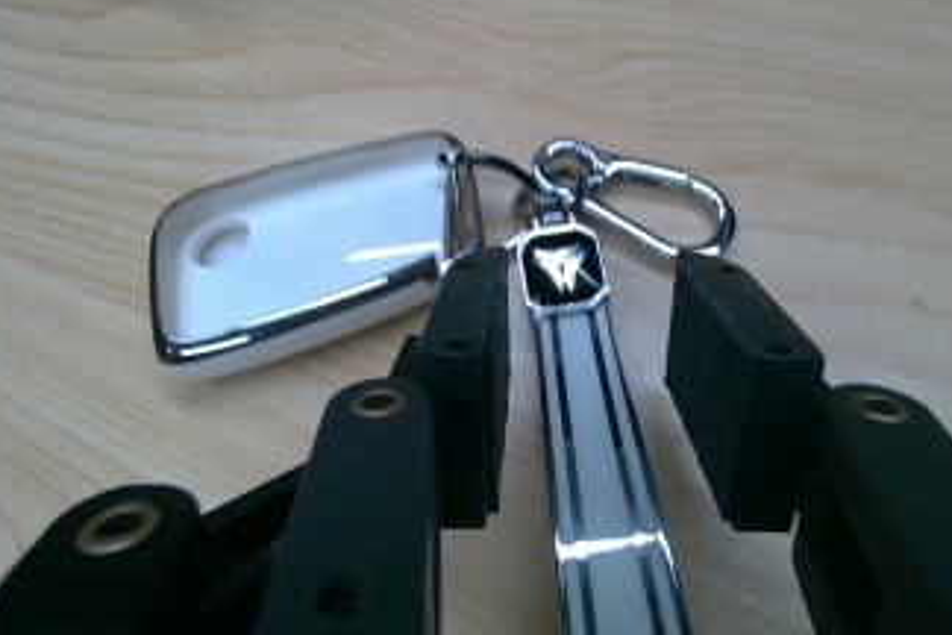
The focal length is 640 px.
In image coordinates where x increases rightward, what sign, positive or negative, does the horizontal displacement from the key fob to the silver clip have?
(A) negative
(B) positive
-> B
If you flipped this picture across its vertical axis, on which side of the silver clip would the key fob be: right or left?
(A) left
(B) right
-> B
